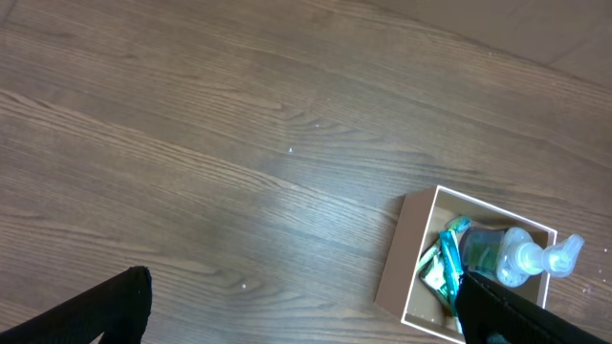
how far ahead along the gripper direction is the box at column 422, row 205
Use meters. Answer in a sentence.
In the gripper's forward direction, the gap from the tips to the box at column 422, row 205 measures 0.311m.

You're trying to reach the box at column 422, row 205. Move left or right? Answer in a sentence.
To center on the box at column 422, row 205, the arm must translate right.

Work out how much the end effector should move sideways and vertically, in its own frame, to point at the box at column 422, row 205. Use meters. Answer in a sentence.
The sideways and vertical offset from the gripper's axis to the box at column 422, row 205 is 0.165m right and 0.167m down.

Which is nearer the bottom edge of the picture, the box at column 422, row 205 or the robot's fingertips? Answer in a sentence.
The robot's fingertips are closer to the bottom edge than the box at column 422, row 205.

